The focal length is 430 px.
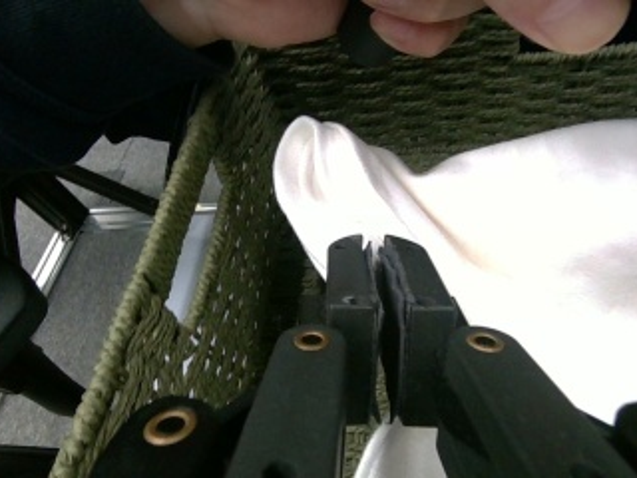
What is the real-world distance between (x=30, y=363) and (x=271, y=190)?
0.812 ft

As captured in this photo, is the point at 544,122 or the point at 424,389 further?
the point at 544,122

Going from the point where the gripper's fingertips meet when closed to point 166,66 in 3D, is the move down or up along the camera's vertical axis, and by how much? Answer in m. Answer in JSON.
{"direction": "up", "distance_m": 0.074}

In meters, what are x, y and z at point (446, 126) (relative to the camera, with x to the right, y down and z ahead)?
(0.085, -0.074, 0.284)

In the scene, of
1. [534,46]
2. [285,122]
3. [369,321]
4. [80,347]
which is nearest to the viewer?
[369,321]

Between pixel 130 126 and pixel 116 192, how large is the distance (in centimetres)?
18.0

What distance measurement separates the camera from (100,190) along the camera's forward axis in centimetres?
116.4

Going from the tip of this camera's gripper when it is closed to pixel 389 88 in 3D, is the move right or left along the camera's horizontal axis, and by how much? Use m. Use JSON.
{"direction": "right", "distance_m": 0.032}

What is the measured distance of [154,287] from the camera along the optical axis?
0.154 meters

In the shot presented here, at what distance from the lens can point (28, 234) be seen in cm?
134.5

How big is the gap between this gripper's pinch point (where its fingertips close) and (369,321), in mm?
35

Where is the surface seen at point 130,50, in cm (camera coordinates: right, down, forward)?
(-6.9, -6.9, 16.0)

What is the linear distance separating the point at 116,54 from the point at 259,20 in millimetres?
55

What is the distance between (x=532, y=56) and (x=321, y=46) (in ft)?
0.390

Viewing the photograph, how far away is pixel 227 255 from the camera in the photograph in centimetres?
21.7

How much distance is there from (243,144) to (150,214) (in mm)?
1095

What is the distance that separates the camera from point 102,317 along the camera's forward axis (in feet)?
3.689

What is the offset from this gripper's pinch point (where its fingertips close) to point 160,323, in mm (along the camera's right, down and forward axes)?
(-69, 24, 45)

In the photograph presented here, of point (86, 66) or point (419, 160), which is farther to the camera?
point (419, 160)

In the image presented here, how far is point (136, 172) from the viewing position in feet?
4.560

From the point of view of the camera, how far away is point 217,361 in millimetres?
202

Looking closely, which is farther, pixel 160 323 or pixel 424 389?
pixel 160 323

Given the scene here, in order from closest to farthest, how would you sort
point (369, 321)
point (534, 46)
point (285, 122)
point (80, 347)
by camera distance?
1. point (369, 321)
2. point (534, 46)
3. point (285, 122)
4. point (80, 347)

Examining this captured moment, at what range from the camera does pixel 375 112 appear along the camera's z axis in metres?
0.280

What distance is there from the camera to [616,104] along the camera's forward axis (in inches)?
10.14

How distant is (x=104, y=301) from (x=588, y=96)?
1.182m

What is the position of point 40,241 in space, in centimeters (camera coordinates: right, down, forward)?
(-83.1, 0.9, 131.1)
